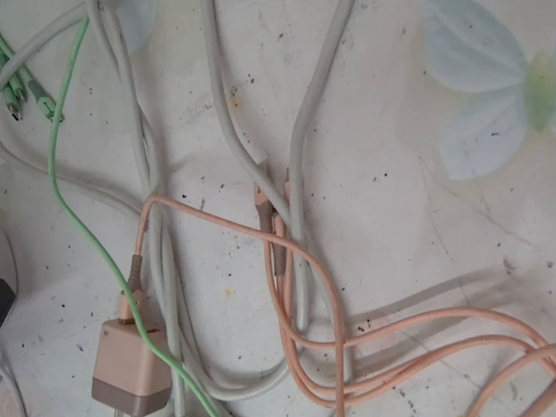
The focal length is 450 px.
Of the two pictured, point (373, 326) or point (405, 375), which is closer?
point (405, 375)

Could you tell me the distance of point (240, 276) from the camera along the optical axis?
10.41 inches

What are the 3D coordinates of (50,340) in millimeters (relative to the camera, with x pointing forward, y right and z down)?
(336, -160, 90)

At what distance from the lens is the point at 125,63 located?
10.86 inches

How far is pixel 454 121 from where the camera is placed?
0.211 meters

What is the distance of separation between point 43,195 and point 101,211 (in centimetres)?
5.6

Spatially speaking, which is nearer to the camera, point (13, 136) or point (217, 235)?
point (217, 235)

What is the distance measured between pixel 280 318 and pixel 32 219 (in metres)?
0.214

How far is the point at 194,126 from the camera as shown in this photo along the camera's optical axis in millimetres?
284

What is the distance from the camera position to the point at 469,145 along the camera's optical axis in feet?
0.678

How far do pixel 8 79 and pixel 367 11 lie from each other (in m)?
0.266

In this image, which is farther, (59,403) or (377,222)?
(59,403)

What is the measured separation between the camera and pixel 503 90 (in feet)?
0.662

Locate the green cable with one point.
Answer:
(108,258)

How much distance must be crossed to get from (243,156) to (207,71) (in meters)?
0.065

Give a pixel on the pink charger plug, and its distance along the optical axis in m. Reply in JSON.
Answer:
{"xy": [127, 372], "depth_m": 0.265}

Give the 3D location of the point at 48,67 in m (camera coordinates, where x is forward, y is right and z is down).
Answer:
(0.347, -0.155, -0.088)

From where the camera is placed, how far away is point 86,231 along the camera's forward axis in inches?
11.90

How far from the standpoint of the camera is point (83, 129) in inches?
12.94
